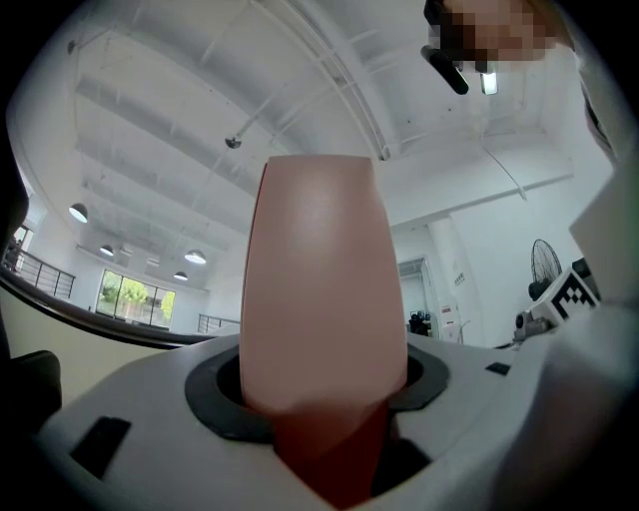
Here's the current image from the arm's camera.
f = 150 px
* **distance from camera to the spot at pixel <415, 283>:** 359 cm.
* **the spot at pixel <386, 341> depth value:** 6 cm.
* **farther object (the spot at pixel <192, 312> | the spot at pixel <291, 193>):** The spot at pixel <192, 312>.
